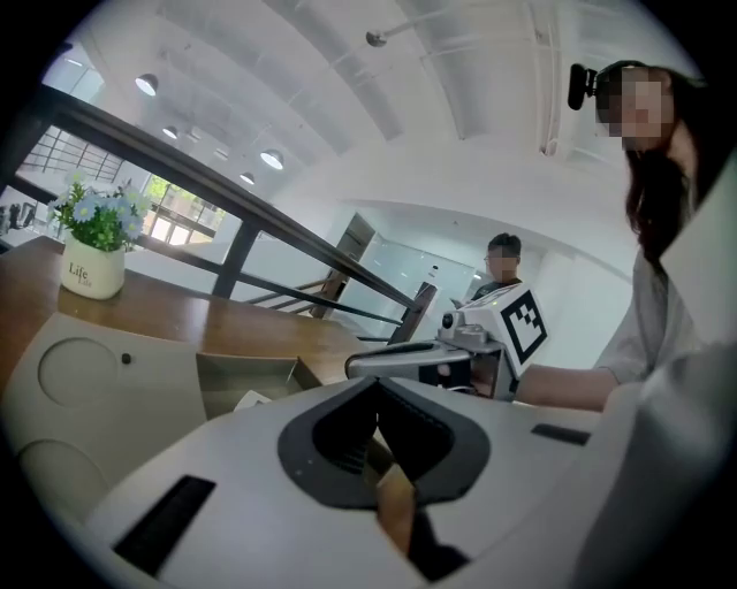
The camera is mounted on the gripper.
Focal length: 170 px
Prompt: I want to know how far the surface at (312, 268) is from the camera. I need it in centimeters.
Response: about 239.7 centimeters

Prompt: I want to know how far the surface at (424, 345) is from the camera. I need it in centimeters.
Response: about 18.6 centimeters

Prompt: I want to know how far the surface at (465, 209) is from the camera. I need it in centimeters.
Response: about 162.7 centimeters

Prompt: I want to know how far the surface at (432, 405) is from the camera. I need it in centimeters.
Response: about 7.0 centimeters

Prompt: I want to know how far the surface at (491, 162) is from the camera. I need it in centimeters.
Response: about 155.9 centimeters

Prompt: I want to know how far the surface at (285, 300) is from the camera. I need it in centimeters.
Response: about 211.4 centimeters

